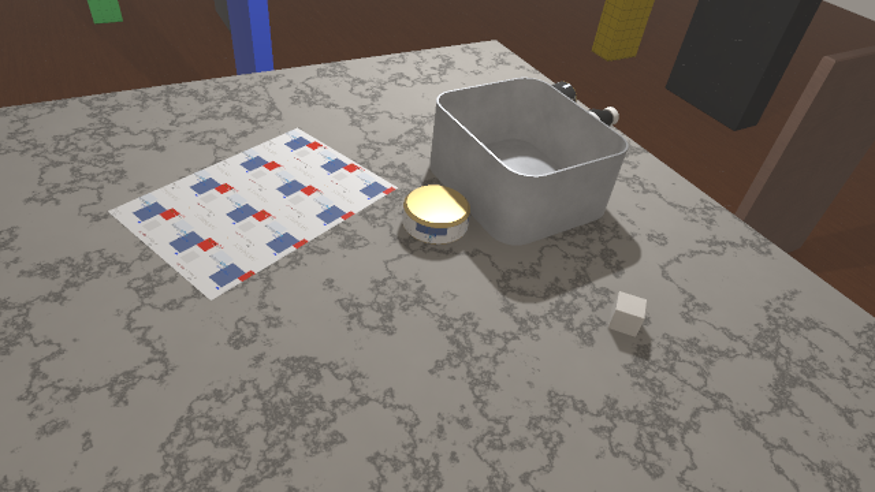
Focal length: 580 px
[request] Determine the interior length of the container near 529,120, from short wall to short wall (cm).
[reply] approx. 21.2 cm
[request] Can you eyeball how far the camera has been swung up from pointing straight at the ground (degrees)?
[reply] approx. 48 deg
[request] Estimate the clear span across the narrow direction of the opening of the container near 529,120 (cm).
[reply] approx. 18.3 cm
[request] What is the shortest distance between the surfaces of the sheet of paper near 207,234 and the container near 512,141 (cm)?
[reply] approx. 6.3 cm
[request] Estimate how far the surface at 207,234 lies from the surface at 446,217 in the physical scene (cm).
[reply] approx. 28.9 cm
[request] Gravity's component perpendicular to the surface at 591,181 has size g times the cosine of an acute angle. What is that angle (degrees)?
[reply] approx. 90 deg
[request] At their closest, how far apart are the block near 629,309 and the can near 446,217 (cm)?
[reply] approx. 20.0 cm
